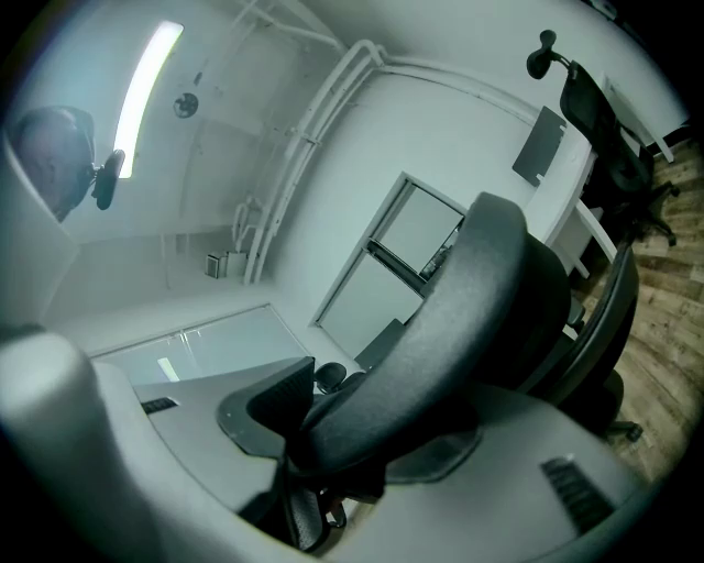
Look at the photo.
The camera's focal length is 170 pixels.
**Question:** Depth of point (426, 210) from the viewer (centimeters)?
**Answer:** The camera is 141.2 cm from point (426, 210).

